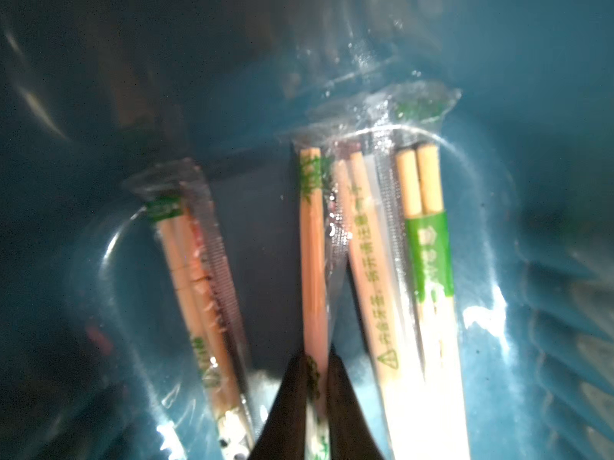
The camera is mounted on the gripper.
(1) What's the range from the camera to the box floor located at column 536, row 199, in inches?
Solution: Approximately 2.9 inches.
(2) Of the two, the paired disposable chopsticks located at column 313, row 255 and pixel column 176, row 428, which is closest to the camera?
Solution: It's the paired disposable chopsticks located at column 313, row 255.
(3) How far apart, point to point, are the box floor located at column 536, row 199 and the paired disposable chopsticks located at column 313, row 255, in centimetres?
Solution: Roughly 6.6 centimetres.
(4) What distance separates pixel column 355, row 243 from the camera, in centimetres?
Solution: It's about 7.5 centimetres away.
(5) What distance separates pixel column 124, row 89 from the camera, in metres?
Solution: Looks like 0.071 metres.
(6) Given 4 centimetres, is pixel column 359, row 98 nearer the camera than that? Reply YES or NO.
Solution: NO.
